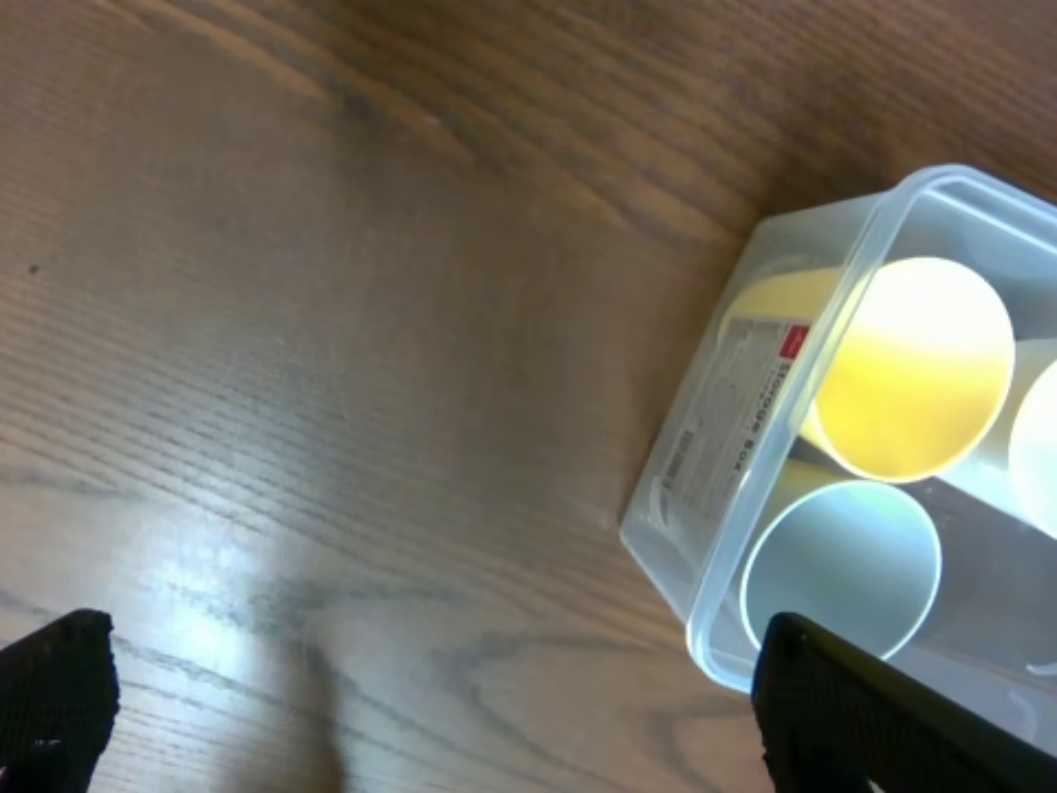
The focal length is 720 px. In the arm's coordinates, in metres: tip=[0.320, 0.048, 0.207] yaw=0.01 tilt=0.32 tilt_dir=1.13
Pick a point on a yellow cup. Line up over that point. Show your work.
Yellow cup: at (912, 395)
Where the gripper would land: (351, 392)
Gap right in the picture ≈ 0.202 m
Gap up in the picture ≈ 0.008 m
Picture right, in the arm's axes = (cos(yaw), sin(yaw)) = (cos(0.01), sin(0.01)) = (1.000, 0.010)
Picture up, in the arm's axes = (-sin(yaw), cos(yaw)) = (-0.010, 1.000)
Move = gap right × picture right + gap up × picture up = 0.202 × (1.000, 0.010) + 0.008 × (-0.010, 1.000) = (0.202, 0.010) m
Goal = tip + move = (0.320, 0.048) + (0.202, 0.010) = (0.522, 0.058) m
Length of the move = √(0.202² + 0.010²) = 0.202 m
Lined up to begin with (within 0.02 m)? 0.202 ≥ 0.02, so no
